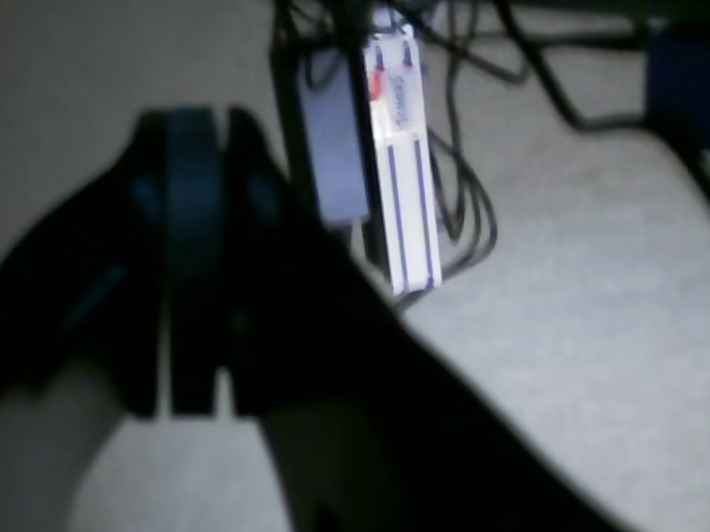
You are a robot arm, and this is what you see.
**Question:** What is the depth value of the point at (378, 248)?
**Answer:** 88.0 centimeters

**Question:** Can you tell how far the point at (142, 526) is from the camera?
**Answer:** 98.9 centimeters

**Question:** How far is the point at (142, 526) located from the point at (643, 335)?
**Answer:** 72.6 centimeters

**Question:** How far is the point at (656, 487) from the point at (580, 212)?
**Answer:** 43.7 centimeters

